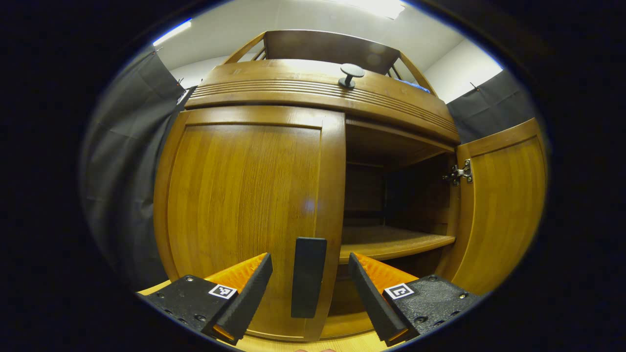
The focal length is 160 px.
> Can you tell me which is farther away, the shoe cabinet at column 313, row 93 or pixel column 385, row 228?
pixel column 385, row 228
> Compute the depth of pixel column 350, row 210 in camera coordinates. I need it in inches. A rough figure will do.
21 inches
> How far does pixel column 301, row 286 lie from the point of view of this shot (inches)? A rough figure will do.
5 inches
